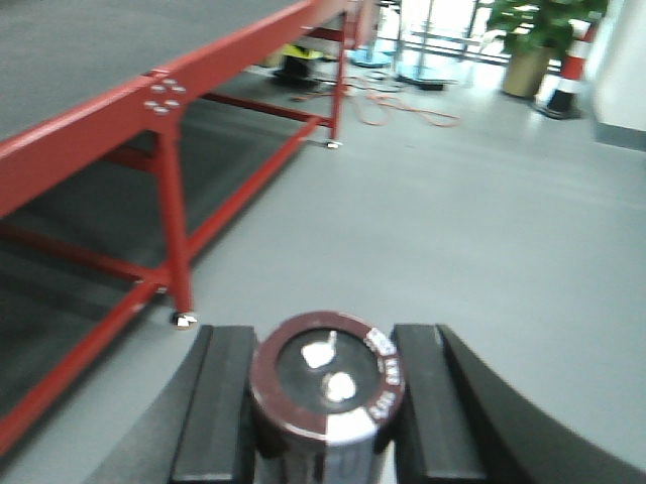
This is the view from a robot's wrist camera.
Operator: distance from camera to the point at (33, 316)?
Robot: 5.1 feet
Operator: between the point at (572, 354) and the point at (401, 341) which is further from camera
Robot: The point at (572, 354)
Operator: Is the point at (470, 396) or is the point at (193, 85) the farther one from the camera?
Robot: The point at (193, 85)
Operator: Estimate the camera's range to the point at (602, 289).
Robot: 5.6 feet
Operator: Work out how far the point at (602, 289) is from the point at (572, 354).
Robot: 1.2 feet
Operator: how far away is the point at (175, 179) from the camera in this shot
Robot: 4.4 feet
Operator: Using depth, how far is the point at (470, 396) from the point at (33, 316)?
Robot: 5.7 feet
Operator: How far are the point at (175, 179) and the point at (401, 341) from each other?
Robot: 4.2 feet
